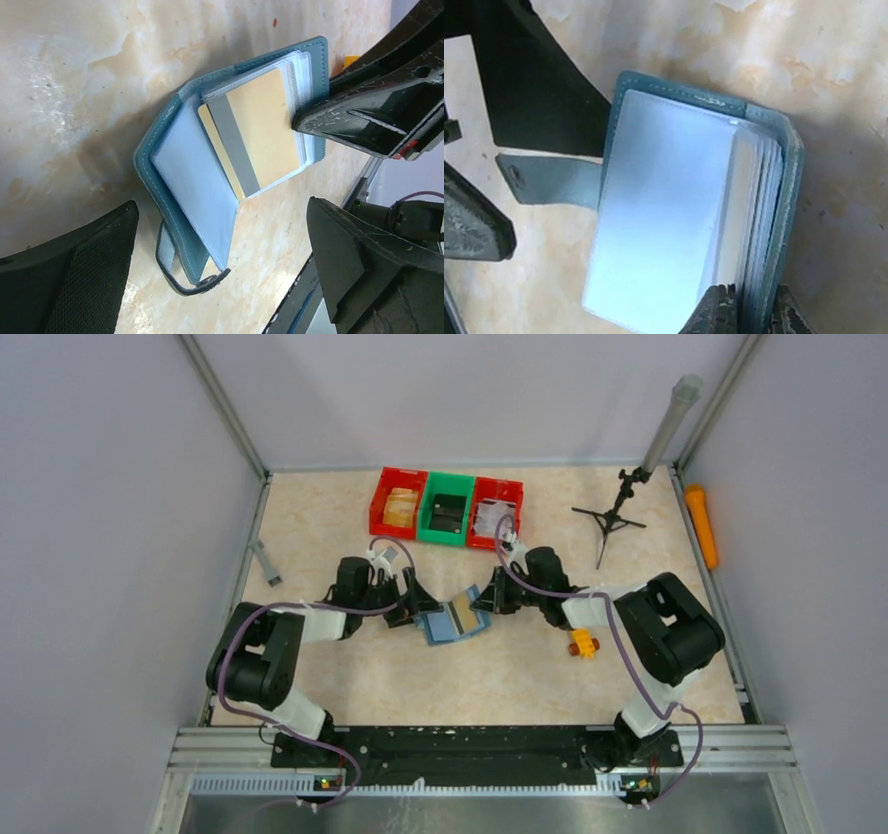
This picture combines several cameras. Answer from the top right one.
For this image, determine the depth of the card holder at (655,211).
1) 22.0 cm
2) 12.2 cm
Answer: 1
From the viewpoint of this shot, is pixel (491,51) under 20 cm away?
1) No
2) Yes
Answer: 1
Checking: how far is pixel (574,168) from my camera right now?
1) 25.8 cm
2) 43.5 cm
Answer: 1
